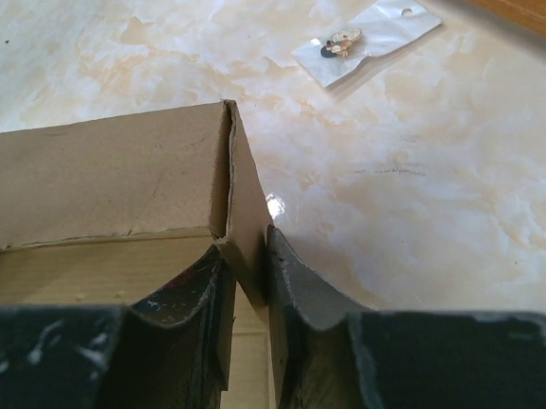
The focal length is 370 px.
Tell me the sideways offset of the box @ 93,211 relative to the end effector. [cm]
4.3 cm left
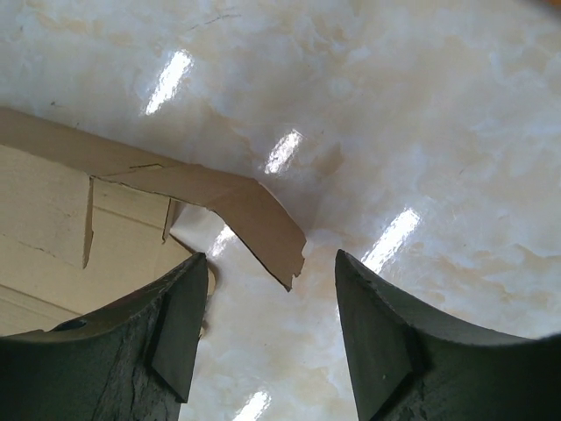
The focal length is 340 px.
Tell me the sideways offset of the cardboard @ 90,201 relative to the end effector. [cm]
8.1 cm left
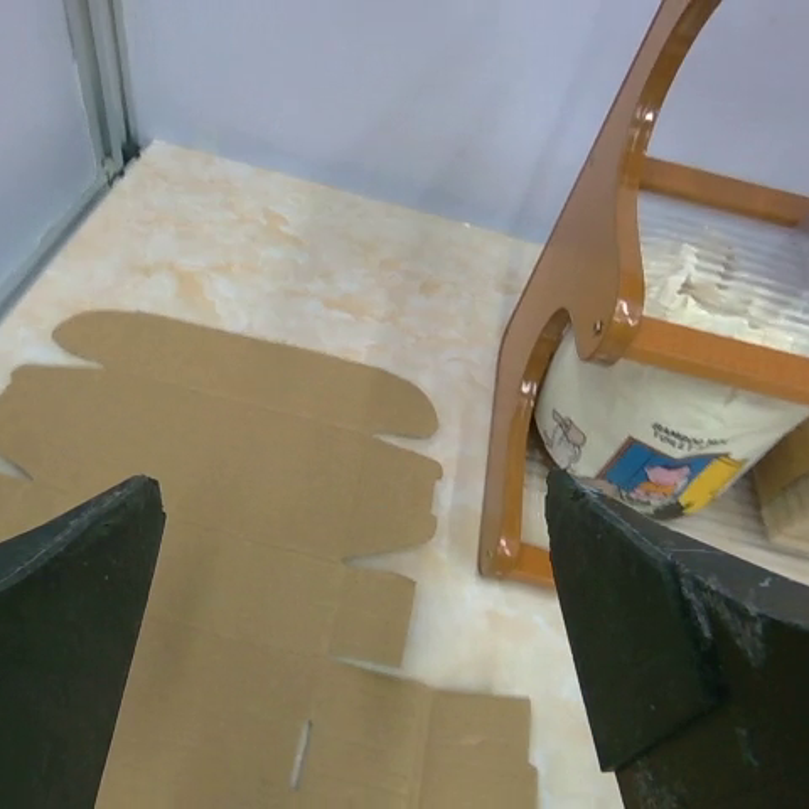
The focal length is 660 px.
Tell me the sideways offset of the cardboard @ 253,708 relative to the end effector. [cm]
4.4 cm left
